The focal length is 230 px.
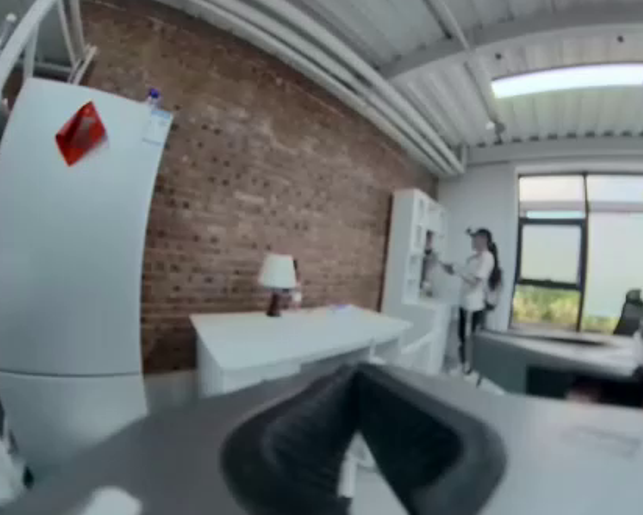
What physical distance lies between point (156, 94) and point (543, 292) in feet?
13.283

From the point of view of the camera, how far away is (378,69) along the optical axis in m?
1.727

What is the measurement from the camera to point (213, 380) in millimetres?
871

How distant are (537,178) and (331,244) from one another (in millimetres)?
3107

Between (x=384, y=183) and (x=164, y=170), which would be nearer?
(x=164, y=170)

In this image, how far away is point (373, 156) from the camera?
2.142m

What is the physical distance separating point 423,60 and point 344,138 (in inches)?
36.16

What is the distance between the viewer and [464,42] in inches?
40.15

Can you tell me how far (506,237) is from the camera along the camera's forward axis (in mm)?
2452

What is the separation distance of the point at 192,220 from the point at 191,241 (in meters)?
0.112

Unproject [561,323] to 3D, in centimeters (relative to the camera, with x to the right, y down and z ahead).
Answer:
(303.6, 91.0, 207.2)

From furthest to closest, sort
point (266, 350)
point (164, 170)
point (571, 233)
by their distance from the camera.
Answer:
point (571, 233) > point (164, 170) > point (266, 350)

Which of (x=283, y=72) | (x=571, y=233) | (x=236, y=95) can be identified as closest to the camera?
(x=236, y=95)

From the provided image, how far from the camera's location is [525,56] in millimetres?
1072

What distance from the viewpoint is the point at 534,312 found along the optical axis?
235.0 cm

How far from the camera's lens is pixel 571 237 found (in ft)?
6.694

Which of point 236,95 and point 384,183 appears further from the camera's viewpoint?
point 384,183

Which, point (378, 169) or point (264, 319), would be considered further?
point (378, 169)

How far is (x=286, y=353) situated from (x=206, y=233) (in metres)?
0.840

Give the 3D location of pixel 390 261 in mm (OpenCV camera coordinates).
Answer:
(693, 42, 2280)

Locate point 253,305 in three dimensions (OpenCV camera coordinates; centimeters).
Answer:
(-44.7, 31.2, 152.5)

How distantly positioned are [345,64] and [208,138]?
1222 mm

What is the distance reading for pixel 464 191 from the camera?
9.425 ft
